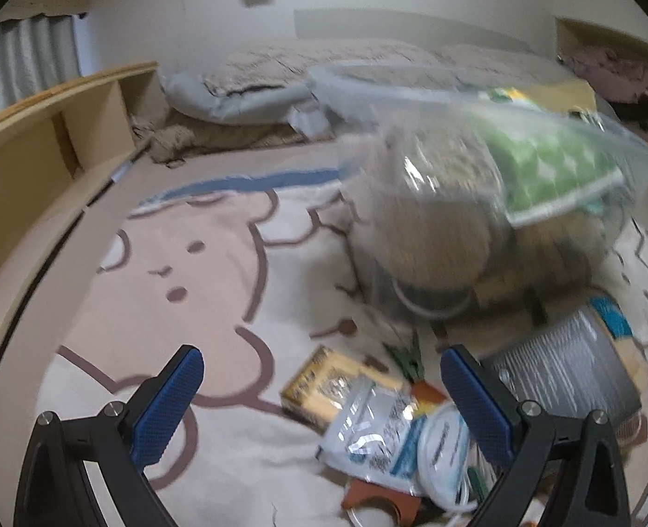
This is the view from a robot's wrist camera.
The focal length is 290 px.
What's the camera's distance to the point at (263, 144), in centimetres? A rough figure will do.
It's 66 cm away.

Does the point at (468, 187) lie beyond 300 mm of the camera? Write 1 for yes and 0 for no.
0

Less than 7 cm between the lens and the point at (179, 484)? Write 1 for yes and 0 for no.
0

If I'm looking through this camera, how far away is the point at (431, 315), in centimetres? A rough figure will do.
Maybe 24 cm.

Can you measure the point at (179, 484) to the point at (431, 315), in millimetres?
It comes to 247 mm.

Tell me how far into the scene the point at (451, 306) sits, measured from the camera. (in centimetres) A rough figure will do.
The camera is 24 cm from the point at (451, 306).

